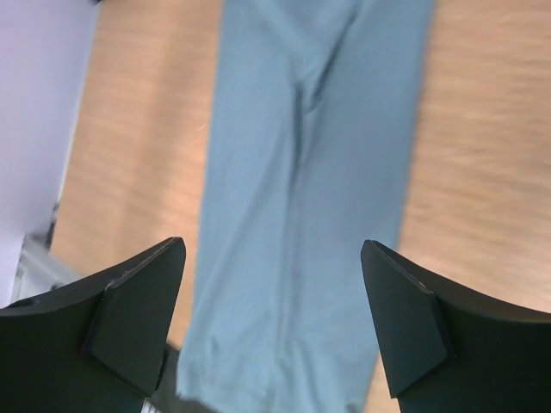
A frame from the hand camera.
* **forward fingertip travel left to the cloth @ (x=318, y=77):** 259 mm
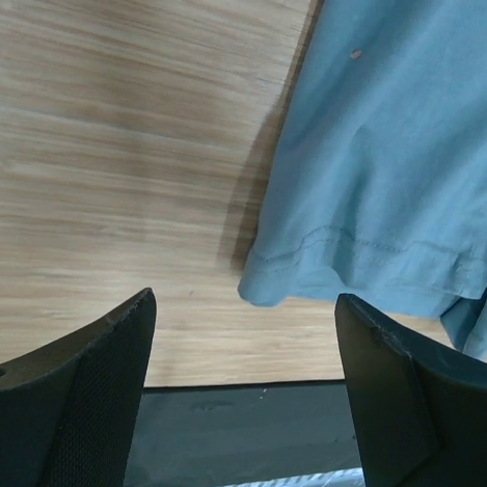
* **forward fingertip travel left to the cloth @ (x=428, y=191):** 56 mm
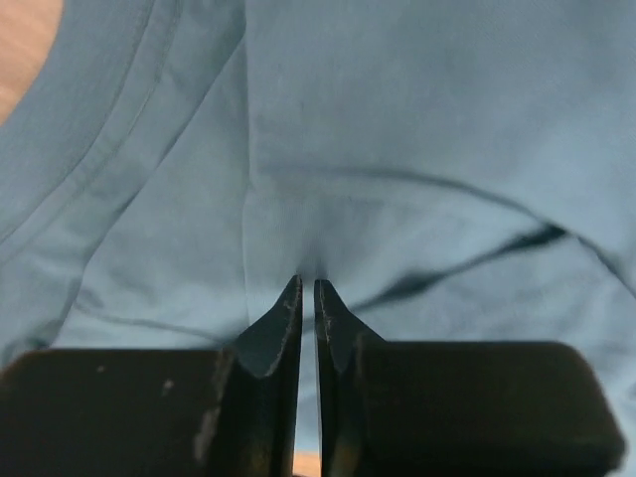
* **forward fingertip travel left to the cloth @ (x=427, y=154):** 27 mm
